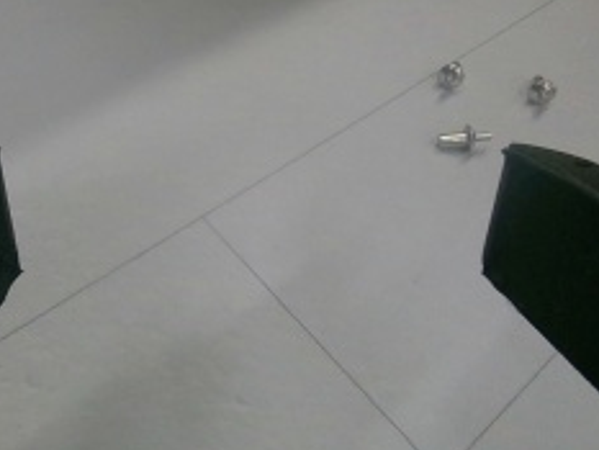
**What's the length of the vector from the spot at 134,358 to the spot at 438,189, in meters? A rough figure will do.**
0.11

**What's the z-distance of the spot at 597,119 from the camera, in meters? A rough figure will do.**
0.23

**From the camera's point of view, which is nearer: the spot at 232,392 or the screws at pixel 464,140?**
spot at 232,392

